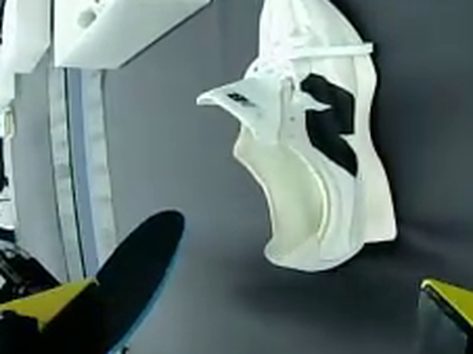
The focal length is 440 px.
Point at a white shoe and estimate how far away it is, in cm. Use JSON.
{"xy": [308, 149], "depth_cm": 36.8}
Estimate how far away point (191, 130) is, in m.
0.683
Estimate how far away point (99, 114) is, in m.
1.018
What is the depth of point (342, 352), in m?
0.457
